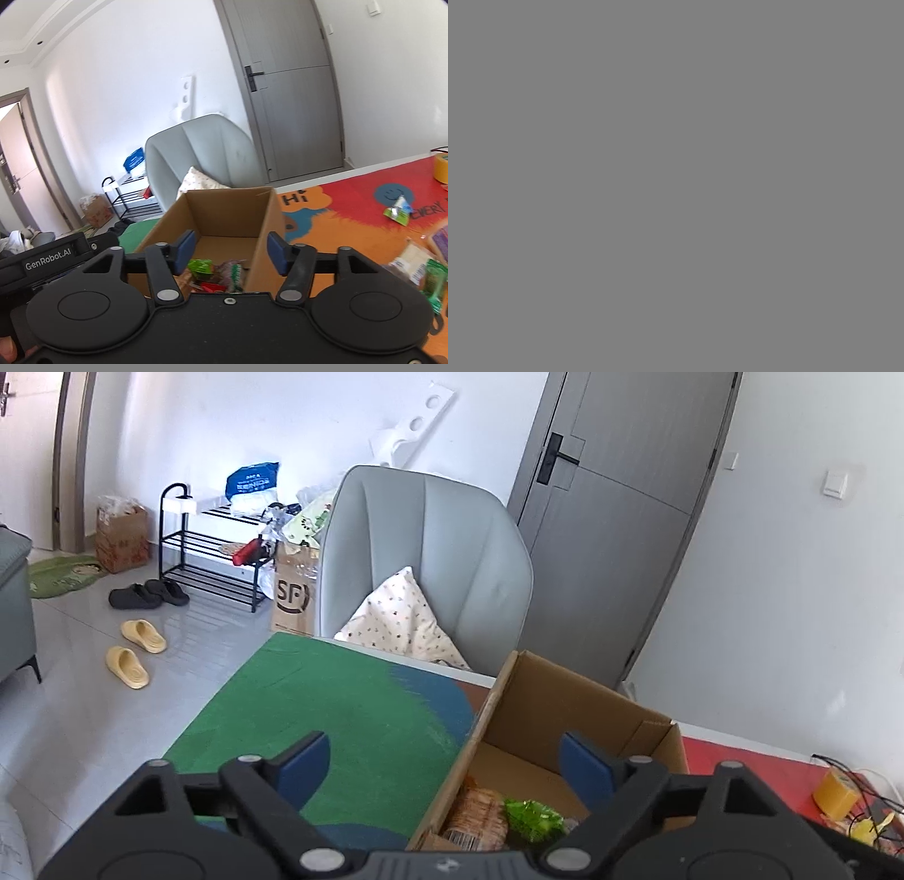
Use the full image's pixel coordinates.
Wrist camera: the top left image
- Give me the depth of the mat near x=336, y=229.
- Estimated at 30 cm.
- Which one is more in the foreground, the box near x=224, y=220 or the surface at x=115, y=220?
- Closer: the box near x=224, y=220
- delta depth the surface at x=183, y=114 vs the surface at x=215, y=199?
- My estimate is 125 cm.
- What's the depth to the surface at x=210, y=263?
- I'd estimate 25 cm.
